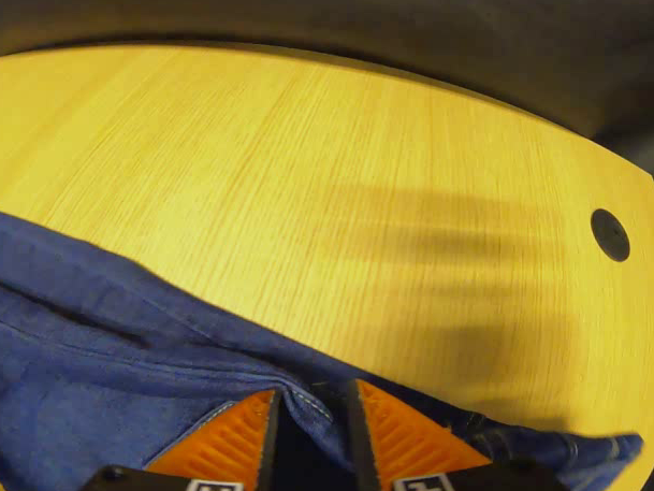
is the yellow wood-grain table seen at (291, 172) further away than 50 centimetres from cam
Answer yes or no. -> no
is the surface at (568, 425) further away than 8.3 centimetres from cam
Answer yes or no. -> yes
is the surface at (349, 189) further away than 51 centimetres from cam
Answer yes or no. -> no
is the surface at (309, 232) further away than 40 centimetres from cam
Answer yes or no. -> no
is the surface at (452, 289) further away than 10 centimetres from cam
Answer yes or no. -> yes
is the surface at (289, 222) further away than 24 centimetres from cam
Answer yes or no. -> no
